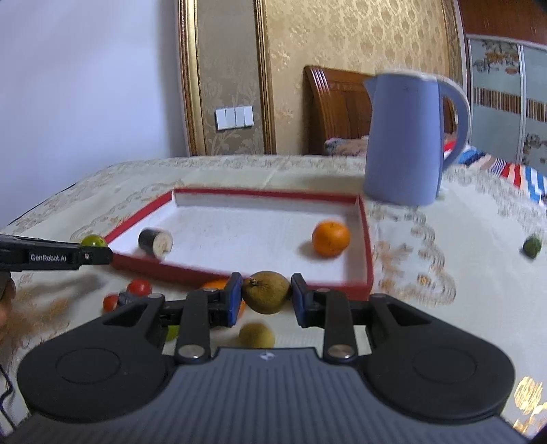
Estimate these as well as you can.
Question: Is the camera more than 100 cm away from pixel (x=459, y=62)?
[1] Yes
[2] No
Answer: 1

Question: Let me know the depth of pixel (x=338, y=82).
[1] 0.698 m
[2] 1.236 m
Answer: 2

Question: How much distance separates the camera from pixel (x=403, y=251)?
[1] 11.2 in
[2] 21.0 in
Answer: 1

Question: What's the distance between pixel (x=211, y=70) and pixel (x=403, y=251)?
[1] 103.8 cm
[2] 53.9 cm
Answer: 1

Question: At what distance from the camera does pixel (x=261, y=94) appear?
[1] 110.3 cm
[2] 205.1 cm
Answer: 1

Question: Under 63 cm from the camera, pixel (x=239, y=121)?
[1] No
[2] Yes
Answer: 1

